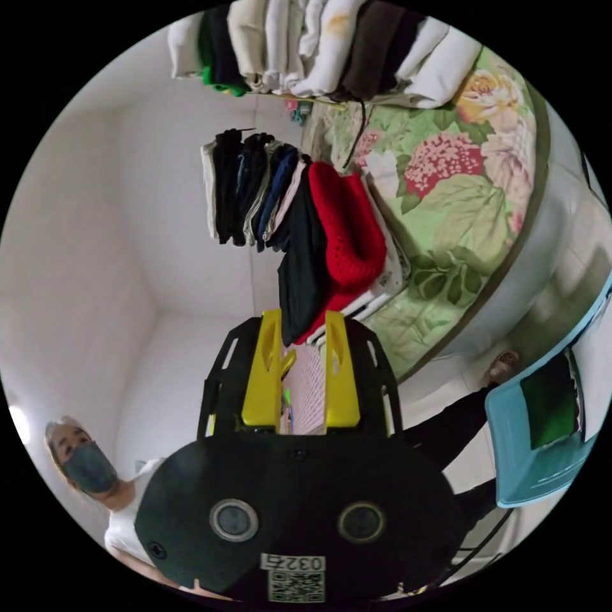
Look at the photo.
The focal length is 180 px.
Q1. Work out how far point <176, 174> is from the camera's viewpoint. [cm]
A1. 101.2

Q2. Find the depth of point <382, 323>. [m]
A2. 0.207

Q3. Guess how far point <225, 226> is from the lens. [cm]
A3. 48.0

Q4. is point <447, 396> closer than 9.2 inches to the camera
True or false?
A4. False

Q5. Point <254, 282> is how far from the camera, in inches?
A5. 76.9

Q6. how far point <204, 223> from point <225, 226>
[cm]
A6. 125.4

